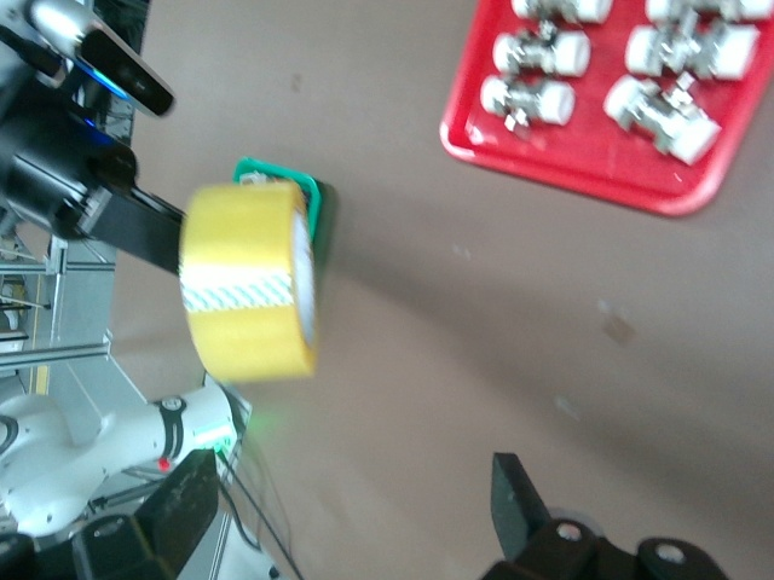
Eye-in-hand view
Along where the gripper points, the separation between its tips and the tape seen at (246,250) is 104 millimetres.
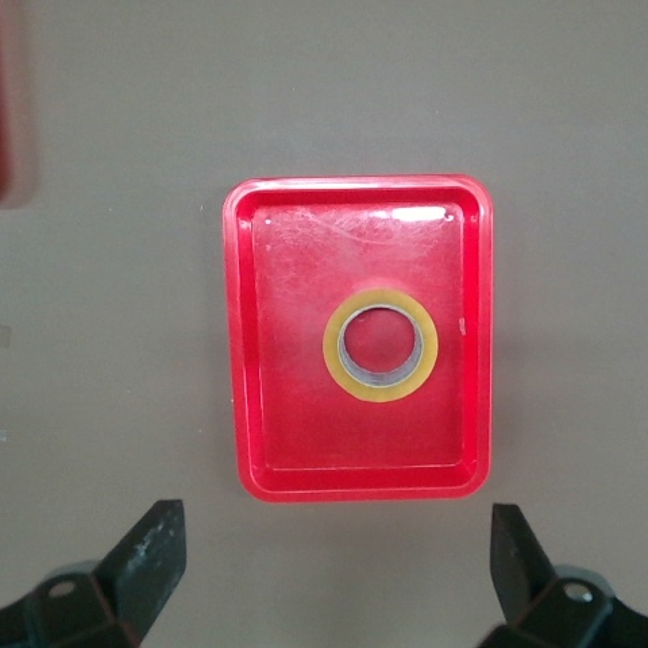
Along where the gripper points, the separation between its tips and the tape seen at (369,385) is 348 millimetres.
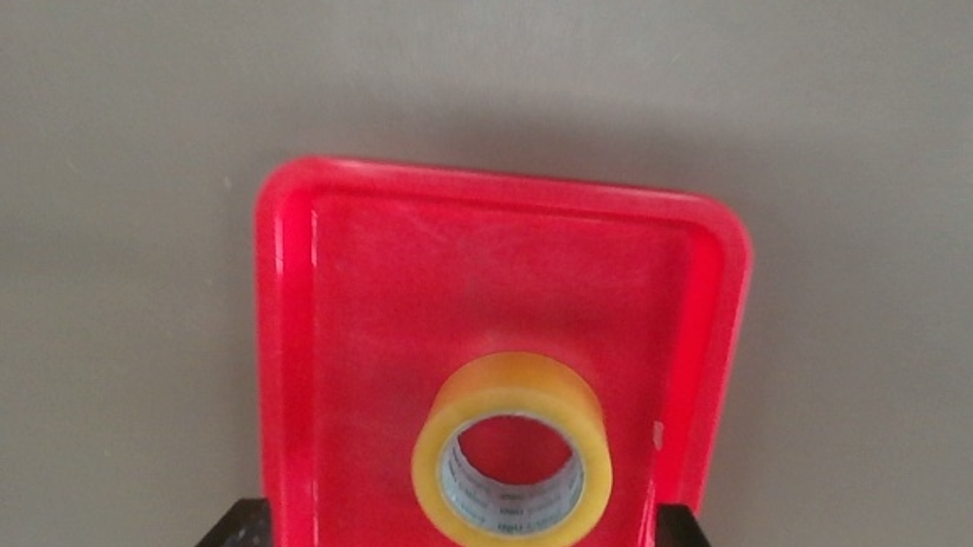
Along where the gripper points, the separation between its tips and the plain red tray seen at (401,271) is 229 millimetres.
